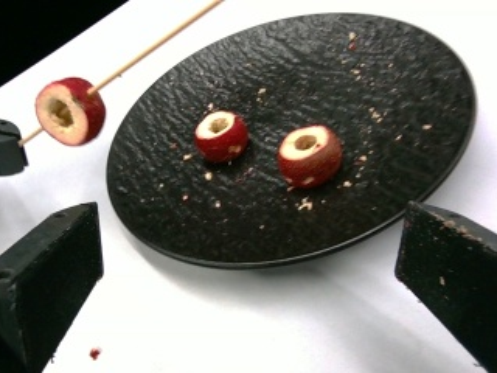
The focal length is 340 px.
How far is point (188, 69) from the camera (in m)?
0.27
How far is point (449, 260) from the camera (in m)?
0.07
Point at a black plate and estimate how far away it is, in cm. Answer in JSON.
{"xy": [354, 73], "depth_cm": 21.0}
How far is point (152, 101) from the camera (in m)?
0.26
